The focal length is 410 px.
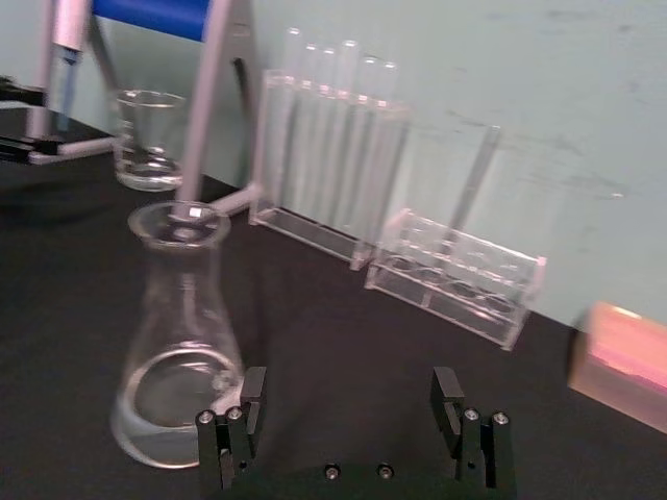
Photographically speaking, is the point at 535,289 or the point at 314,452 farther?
the point at 535,289

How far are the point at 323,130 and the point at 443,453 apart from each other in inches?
14.24

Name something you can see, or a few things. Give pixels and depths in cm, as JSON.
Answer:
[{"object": "flask", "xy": [176, 323], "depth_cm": 21.8}]

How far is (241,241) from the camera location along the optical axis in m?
0.481

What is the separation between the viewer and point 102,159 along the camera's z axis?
2.005 ft

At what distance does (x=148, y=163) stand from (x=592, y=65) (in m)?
0.507

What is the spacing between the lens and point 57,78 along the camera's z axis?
21.85 inches

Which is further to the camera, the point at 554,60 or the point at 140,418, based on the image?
the point at 554,60

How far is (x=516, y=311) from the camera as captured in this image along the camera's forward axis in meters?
0.407

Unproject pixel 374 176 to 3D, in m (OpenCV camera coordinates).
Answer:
(0.051, -0.087, 0.482)

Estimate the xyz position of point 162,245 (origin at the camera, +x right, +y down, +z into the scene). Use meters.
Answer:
(-0.080, -0.002, 0.193)

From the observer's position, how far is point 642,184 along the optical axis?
1.204 feet

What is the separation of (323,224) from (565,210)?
0.941 ft

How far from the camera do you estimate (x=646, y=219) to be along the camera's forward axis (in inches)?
14.76

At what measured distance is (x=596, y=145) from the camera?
0.373m

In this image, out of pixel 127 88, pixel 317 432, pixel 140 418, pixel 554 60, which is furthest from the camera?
pixel 127 88

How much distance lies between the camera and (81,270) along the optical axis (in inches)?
15.22

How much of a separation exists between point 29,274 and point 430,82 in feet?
1.407
